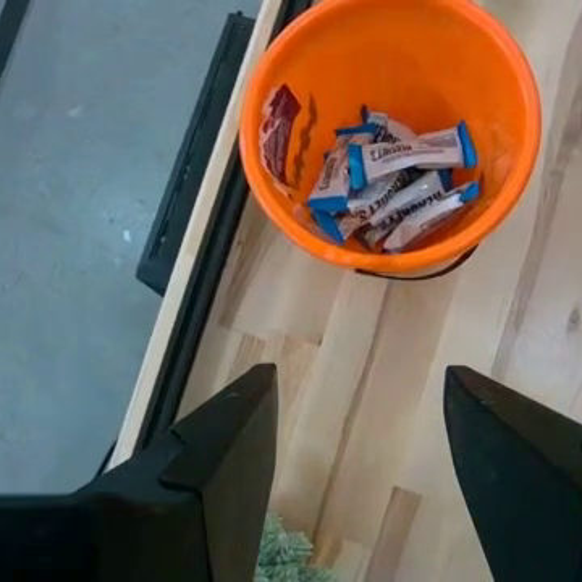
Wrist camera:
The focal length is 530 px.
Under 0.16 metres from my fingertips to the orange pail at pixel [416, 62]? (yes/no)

no

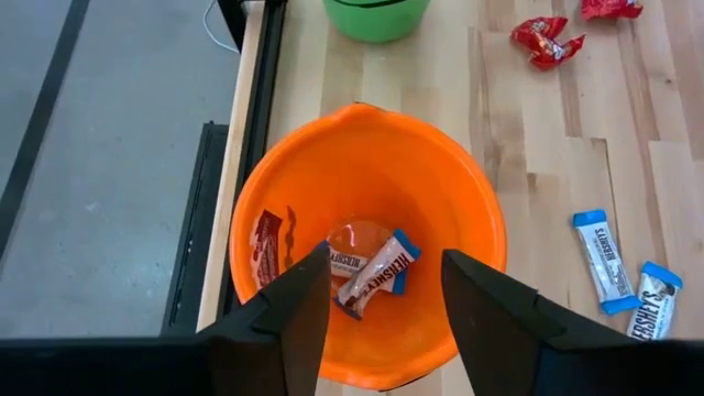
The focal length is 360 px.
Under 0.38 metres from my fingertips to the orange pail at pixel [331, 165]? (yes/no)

yes

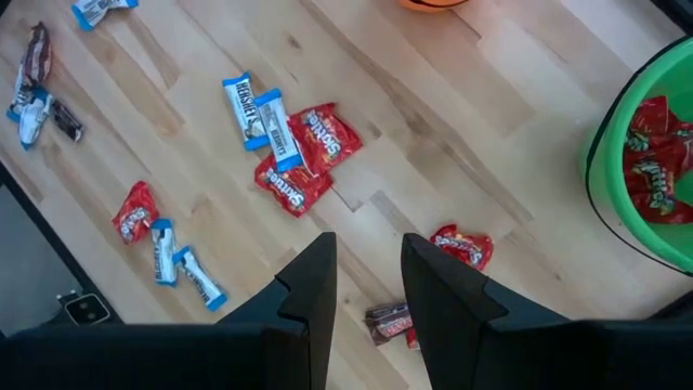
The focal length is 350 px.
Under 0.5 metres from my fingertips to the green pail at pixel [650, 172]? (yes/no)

yes

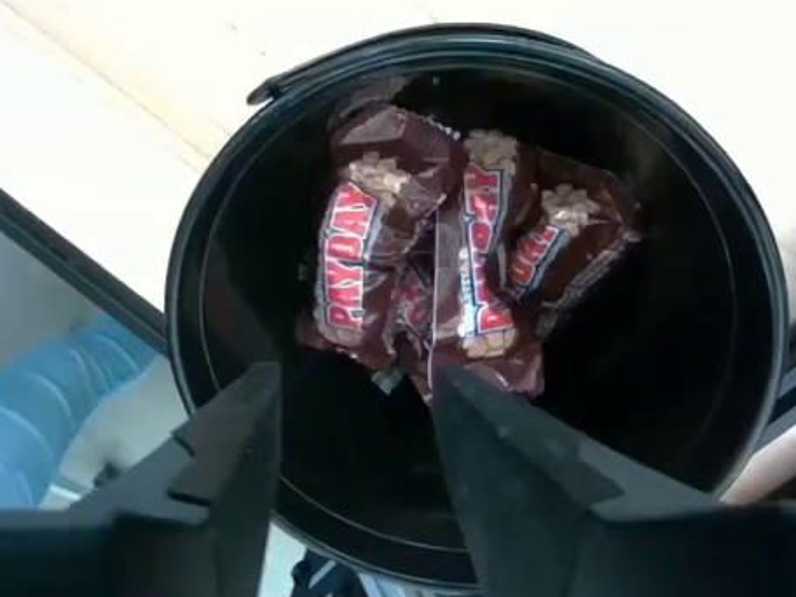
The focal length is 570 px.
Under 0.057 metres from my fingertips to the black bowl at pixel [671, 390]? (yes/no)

no

